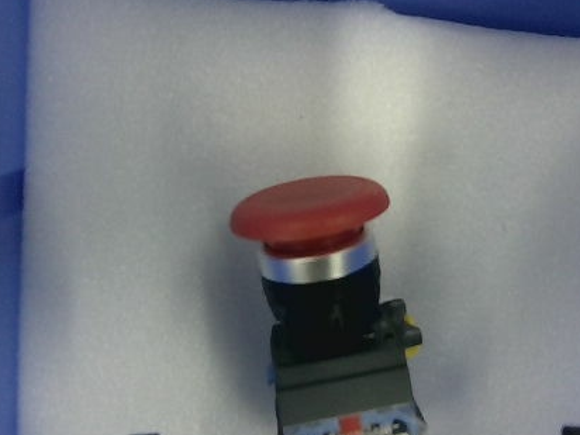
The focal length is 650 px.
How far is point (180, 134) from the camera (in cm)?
17.4
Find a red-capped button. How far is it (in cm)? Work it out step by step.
Position in the image: (310, 216)
Opposite edges: (233, 231), (389, 200)
Size in pixels = √((389 − 233)² + (231 − 200)²) = 159 px
True size ≈ 3.7 cm
Distance = focal length × true size ÷ size in pixels = 650 × 3.7 ÷ 159 = 15.1 cm
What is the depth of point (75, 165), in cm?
17.3
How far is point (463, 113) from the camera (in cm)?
17.7
